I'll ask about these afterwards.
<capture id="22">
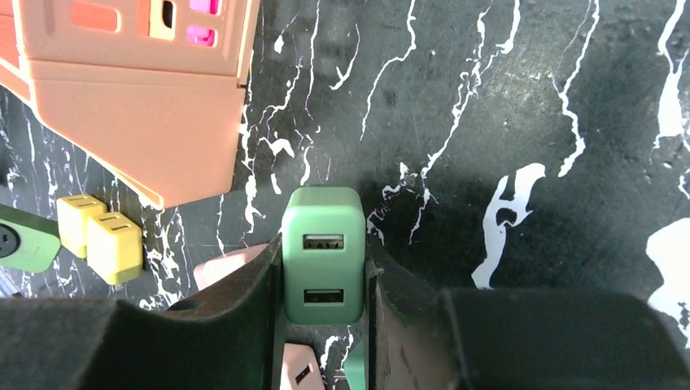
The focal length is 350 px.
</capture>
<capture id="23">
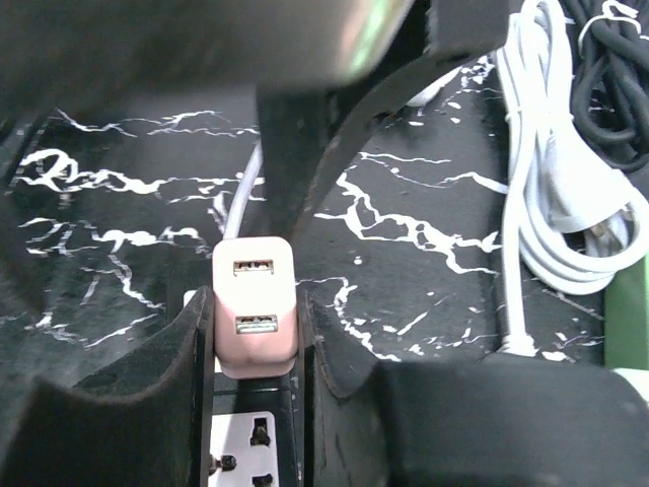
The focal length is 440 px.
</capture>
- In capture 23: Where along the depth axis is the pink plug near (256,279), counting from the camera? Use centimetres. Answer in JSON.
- {"value_cm": 13.2}
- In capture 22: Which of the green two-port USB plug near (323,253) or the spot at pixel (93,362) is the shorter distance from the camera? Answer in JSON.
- {"value": "spot at pixel (93,362)"}
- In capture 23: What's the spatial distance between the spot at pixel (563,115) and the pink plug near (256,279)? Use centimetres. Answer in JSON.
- {"value_cm": 20.2}
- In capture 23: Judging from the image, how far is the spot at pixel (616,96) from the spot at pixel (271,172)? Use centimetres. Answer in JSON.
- {"value_cm": 20.2}
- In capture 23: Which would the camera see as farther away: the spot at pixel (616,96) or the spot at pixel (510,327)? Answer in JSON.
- {"value": "spot at pixel (616,96)"}
